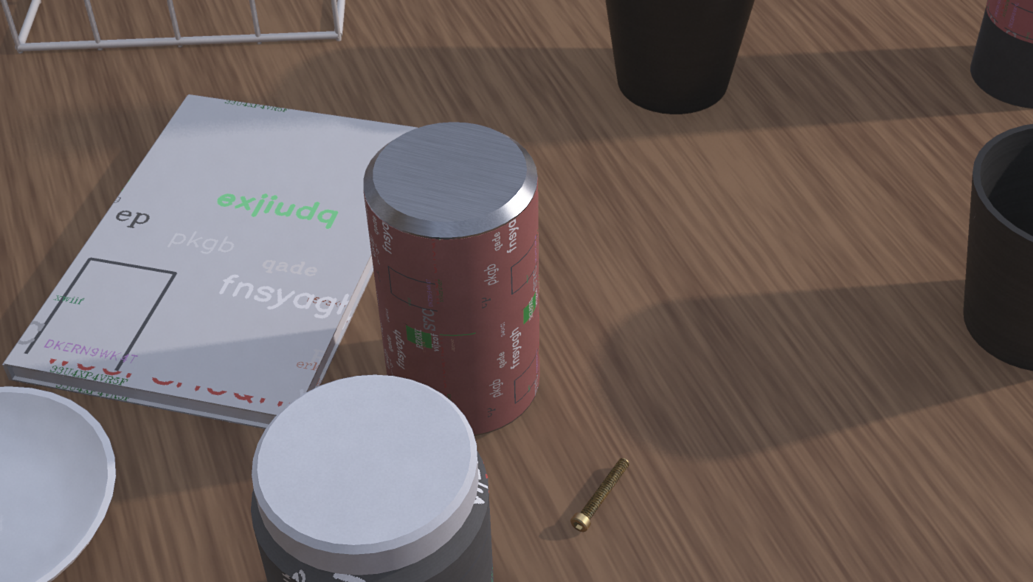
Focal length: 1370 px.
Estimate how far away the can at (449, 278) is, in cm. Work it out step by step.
True size ≈ 6.4 cm
Edges: (375, 280), (538, 277)
Apparent size = √((538 − 375)² + (280 − 277)²) = 163 px
Distance from the camera = focal length × true size ÷ apparent size = 1370 × 6.4 ÷ 163 = 53.8 cm
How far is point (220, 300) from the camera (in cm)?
62.4
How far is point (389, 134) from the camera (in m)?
0.707
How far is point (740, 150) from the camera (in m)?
0.711
